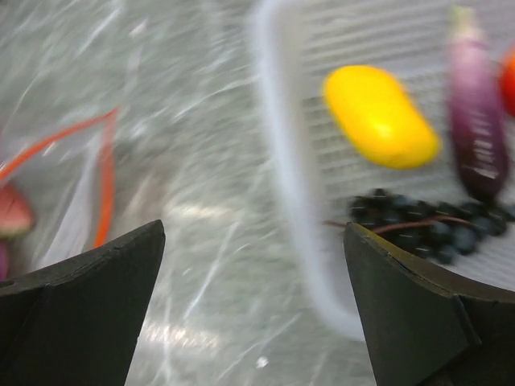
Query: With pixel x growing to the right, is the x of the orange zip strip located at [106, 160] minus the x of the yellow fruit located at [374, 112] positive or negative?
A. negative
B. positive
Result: A
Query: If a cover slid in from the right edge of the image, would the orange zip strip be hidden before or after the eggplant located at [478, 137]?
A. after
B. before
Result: A
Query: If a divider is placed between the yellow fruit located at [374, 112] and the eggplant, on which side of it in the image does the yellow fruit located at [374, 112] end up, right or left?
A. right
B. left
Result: B
